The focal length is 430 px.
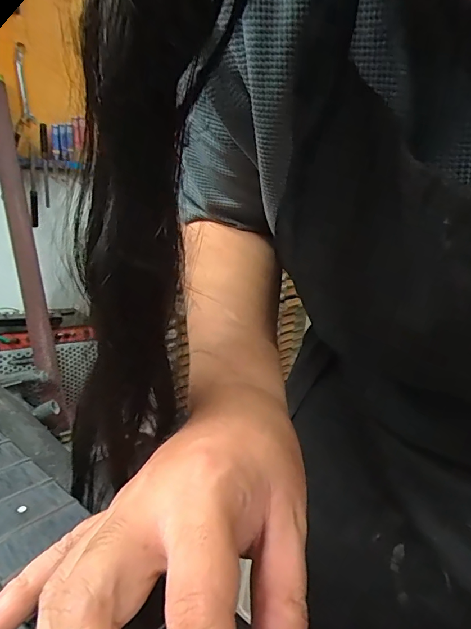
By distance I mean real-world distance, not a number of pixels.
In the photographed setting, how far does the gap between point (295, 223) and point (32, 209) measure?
1031mm

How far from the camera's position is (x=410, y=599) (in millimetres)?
428

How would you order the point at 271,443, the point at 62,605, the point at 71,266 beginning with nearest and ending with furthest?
the point at 62,605, the point at 271,443, the point at 71,266

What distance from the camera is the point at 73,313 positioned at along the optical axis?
127.9cm

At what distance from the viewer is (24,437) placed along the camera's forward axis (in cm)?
47.3

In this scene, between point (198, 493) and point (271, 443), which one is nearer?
point (198, 493)

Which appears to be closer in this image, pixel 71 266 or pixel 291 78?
pixel 291 78

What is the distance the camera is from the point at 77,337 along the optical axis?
1.215 meters

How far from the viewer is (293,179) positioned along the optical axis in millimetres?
245

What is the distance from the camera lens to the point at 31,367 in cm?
115.7

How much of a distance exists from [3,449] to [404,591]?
1.307 feet

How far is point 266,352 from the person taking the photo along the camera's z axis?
0.295 meters

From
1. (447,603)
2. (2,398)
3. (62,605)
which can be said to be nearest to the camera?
(62,605)

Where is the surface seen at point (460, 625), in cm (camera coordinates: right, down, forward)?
(20.9, 28.8, 40.2)

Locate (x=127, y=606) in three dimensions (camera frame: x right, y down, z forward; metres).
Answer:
(-0.037, 0.099, 0.147)

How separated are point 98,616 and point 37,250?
105.6 centimetres

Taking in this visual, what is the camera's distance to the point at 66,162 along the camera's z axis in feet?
3.843

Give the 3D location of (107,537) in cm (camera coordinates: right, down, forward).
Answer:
(-4.6, 8.0, 15.7)

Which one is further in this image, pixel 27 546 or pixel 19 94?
pixel 19 94

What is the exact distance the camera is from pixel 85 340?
122.4 centimetres

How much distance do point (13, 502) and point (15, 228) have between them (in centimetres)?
92.1

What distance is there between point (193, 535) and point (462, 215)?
14.0cm

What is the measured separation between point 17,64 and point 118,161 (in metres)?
1.147
